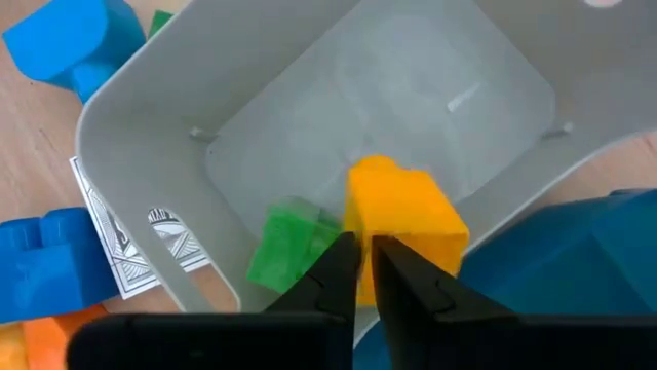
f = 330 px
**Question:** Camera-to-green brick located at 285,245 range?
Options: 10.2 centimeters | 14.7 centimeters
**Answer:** 14.7 centimeters

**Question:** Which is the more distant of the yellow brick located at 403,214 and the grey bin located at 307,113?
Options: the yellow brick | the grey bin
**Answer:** the grey bin

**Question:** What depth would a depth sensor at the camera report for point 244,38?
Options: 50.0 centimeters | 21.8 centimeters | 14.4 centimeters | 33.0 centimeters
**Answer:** 14.4 centimeters

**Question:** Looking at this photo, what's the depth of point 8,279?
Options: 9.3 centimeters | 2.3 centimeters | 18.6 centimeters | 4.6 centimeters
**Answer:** 18.6 centimeters

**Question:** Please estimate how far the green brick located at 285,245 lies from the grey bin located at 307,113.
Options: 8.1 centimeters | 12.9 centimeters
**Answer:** 8.1 centimeters

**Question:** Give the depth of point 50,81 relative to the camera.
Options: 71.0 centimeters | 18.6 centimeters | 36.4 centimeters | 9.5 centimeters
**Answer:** 18.6 centimeters

